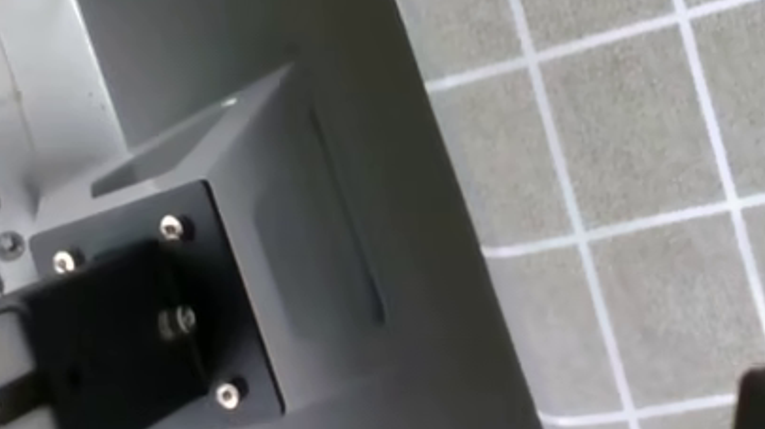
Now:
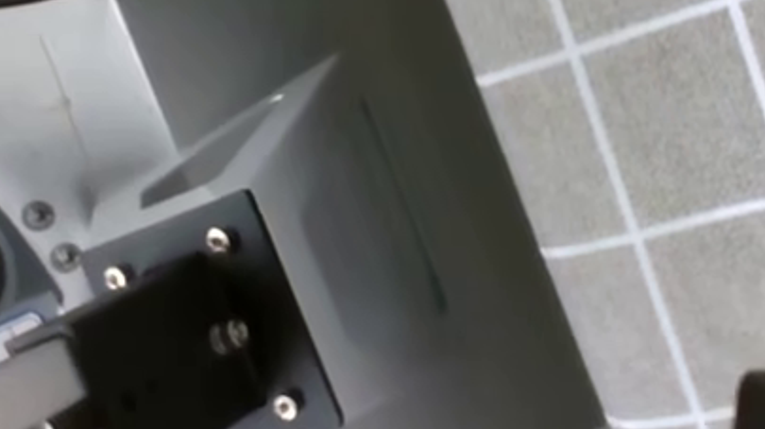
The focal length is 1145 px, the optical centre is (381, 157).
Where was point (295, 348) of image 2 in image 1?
[241, 339]
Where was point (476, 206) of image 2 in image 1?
[415, 226]
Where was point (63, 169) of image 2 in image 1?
[10, 160]
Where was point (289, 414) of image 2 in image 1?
[232, 403]
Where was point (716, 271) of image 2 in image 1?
[655, 275]
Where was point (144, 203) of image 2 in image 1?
[95, 193]
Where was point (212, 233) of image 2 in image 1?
[166, 221]
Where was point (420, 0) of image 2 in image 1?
[371, 22]
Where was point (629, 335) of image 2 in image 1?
[569, 335]
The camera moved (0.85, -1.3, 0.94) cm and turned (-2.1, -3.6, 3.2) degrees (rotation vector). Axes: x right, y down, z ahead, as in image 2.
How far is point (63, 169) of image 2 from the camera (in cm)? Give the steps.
Match in image 1: (10, 160)
Lens distortion: small
Without the rotation = (10, 160) rotated by (2.1, 3.6, -3.2) degrees = (87, 137)
Disparity in y = 137 - 169 = -32 px
Pixels from centre = 137 - 157 = -20 px
Depth = (focal length · move down - pixels from centre · move ahead) / disparity = (1145 · (-1.3) - (-20) · 0.94) / (-32) = (-1488.5 - (-18.8)) / (-32) = -1469.7 / (-32) = 45.9 cm
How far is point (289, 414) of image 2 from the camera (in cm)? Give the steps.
Match in image 1: (232, 403)
Lens distortion: small
Without the rotation = (232, 403) rotated by (2.1, 3.6, -3.2) degrees = (318, 364)
Disparity in y = 364 - 414 = -50 px
Pixels from centre = 364 - 157 = 207 px
Depth = (focal length · move down - pixels from centre · move ahead) / disparity = (1145 · (-1.3) - 207 · 0.94) / (-50) = (-1488.5 - 194.58) / (-50) = -1683.08 / (-50) = 33.7 cm
